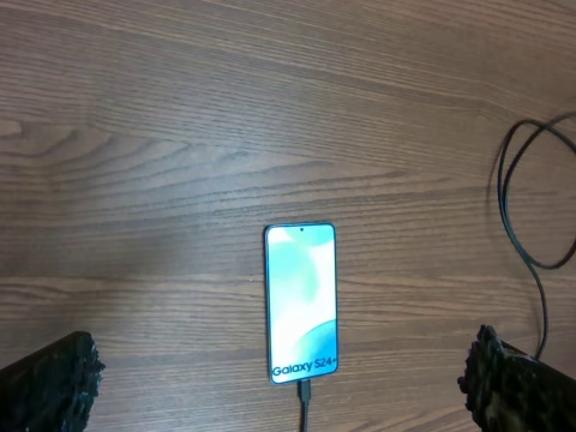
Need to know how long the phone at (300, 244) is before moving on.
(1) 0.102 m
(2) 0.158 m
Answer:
2
